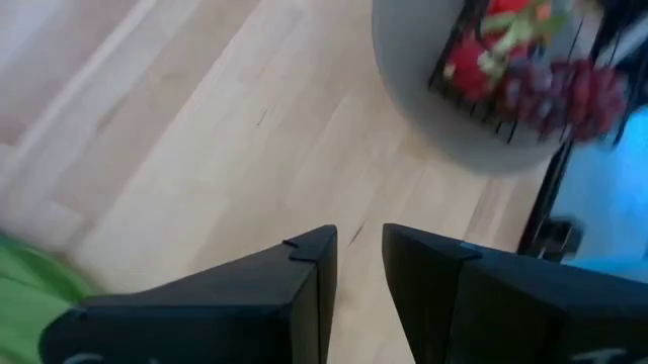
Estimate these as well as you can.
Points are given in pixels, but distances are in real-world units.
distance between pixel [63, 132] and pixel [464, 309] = 0.36 m
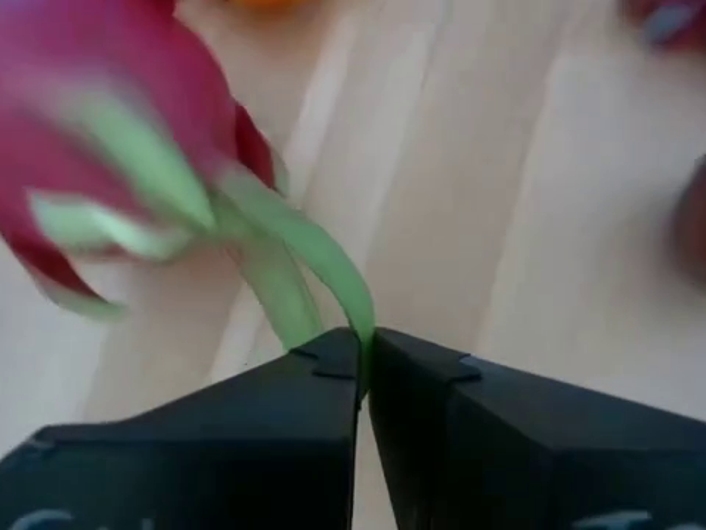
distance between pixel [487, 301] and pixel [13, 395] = 0.19 m
